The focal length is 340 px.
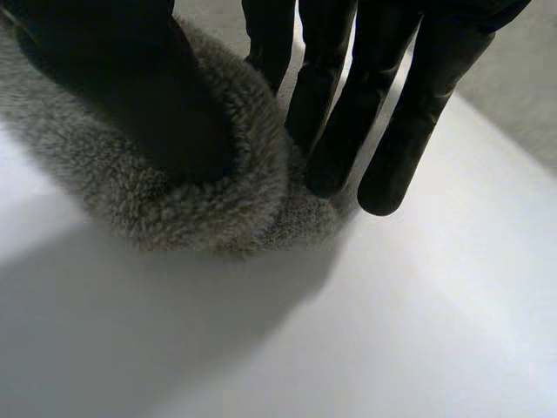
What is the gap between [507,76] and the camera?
22.41 inches

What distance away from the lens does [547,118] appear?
0.561 metres

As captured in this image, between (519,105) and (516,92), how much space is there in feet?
0.074

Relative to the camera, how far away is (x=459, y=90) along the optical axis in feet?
2.010

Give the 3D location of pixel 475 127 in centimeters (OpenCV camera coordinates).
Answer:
(32.8, -12.9, 55.7)

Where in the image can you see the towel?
[217,217]

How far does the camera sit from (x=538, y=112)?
56.5 cm

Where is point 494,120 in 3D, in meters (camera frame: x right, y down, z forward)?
(0.388, -0.151, 0.600)

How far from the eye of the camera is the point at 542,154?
58.2 centimetres

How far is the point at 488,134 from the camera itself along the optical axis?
0.567 meters

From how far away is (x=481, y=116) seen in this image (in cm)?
59.8

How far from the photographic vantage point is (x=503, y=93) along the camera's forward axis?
1.905 feet
